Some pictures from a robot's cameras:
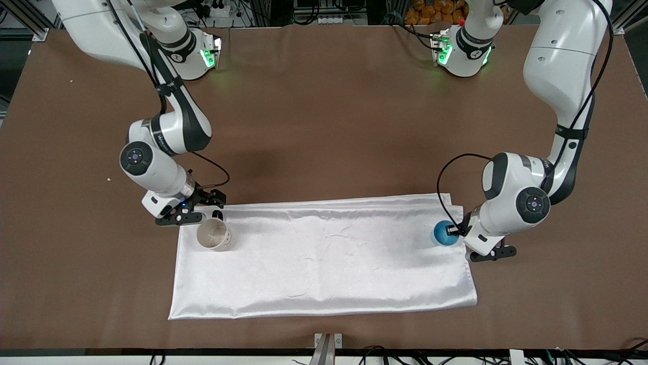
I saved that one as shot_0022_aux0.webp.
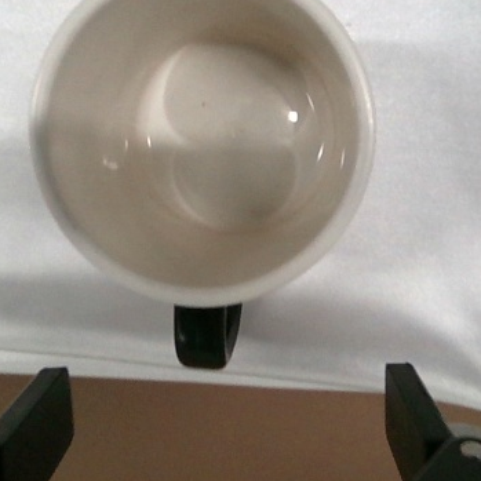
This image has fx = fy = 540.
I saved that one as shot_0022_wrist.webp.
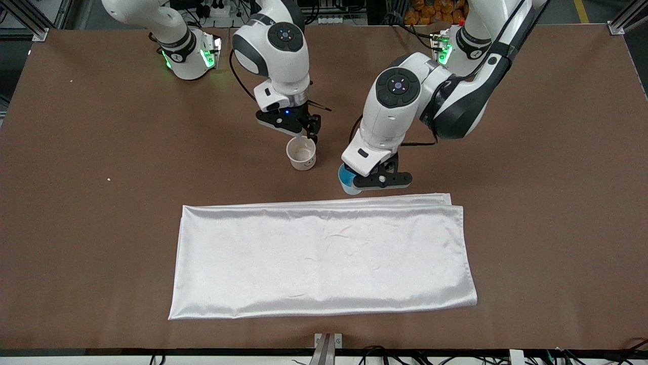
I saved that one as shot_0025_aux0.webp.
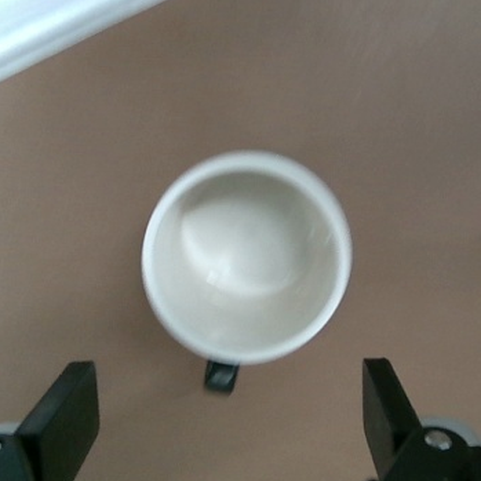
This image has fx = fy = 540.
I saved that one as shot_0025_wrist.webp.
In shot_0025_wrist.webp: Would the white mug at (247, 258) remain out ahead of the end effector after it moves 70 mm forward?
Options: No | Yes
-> Yes
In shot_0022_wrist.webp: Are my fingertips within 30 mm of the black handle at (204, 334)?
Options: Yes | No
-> Yes
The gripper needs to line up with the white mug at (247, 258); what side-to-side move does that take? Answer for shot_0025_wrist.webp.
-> Right: 2 mm
